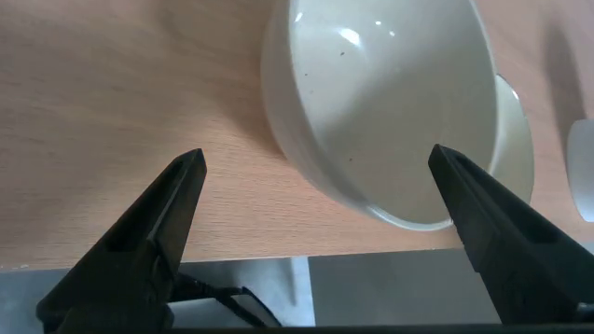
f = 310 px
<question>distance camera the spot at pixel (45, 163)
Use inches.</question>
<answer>I'd estimate 4.2in.</answer>
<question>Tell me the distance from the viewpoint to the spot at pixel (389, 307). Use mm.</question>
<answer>About 702mm from the camera.</answer>
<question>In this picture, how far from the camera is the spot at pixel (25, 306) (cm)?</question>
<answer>It's 67.3cm away.</answer>
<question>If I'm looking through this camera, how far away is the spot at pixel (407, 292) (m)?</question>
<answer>Close to 0.657m.</answer>
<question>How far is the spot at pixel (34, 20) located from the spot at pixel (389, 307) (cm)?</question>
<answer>Straight line: 77.2cm.</answer>
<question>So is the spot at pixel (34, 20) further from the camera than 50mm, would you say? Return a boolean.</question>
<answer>True</answer>
